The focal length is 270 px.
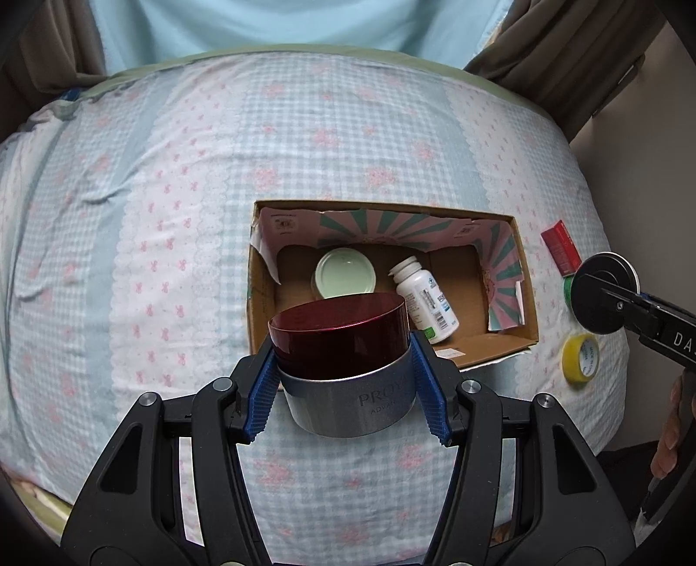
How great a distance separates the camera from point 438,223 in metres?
0.295

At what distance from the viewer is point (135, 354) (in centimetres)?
25.7

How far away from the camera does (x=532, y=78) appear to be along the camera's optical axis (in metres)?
0.532

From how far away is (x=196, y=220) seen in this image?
0.323 metres

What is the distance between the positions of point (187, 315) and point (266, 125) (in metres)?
0.317

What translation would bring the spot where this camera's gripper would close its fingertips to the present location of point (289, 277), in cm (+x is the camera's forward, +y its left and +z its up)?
(18.9, 7.2, 2.1)

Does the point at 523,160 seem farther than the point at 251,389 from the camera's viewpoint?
Yes

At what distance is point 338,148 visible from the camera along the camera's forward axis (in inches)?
15.45

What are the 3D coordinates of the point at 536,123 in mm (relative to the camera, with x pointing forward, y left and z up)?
(539, -530, 403)

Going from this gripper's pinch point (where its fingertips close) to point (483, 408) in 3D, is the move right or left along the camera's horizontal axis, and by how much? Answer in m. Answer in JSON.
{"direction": "right", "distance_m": 0.040}

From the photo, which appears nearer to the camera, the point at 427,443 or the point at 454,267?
the point at 427,443

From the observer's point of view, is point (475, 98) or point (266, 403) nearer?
point (266, 403)

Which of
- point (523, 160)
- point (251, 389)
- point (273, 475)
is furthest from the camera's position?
point (523, 160)

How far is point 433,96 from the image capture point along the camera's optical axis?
1.567 ft

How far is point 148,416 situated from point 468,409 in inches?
3.88

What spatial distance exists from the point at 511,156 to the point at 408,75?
0.292 metres

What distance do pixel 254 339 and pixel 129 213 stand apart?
310 millimetres

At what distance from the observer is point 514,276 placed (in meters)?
0.300

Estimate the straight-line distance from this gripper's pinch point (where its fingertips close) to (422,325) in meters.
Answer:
0.201

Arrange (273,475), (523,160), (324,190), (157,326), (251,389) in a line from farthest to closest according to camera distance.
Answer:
(523,160) > (324,190) > (157,326) > (273,475) > (251,389)

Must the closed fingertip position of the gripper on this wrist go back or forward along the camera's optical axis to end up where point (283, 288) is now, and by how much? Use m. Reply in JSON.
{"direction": "forward", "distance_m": 0.184}

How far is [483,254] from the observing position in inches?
14.25

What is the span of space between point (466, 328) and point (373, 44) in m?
0.881

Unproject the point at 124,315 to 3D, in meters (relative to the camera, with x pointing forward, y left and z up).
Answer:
(0.266, 0.308, -0.067)

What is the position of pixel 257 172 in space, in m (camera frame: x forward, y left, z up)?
(0.358, 0.133, 0.137)

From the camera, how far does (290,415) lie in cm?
27.9

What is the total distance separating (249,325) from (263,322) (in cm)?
2.8
